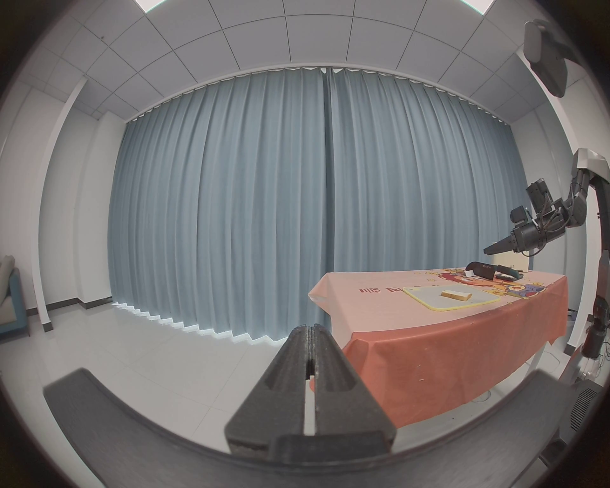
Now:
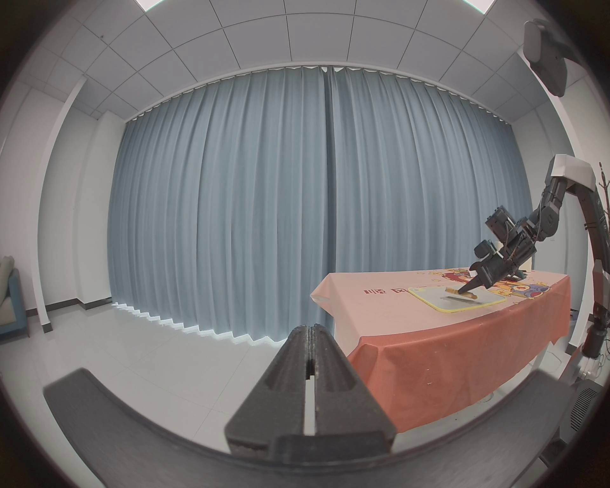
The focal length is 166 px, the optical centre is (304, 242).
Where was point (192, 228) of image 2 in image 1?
[192, 228]
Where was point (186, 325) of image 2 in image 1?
[186, 324]
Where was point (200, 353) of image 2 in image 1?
[200, 352]
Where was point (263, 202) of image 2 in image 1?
[263, 203]
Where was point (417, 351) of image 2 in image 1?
[407, 348]
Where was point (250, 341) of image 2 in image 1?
[249, 339]
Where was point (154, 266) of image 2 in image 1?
[154, 266]
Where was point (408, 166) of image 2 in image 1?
[406, 167]
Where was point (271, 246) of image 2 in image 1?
[270, 246]
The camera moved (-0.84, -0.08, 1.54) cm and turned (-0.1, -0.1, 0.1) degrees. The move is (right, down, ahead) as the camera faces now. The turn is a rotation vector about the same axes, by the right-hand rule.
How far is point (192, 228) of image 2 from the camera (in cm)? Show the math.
In image 1: (192, 228)
Lens distortion: too large to triangulate
Estimated depth ≈ 135.6 cm
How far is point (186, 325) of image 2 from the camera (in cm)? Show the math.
In image 1: (186, 324)
Lens distortion: too large to triangulate
Estimated depth ≈ 136.6 cm
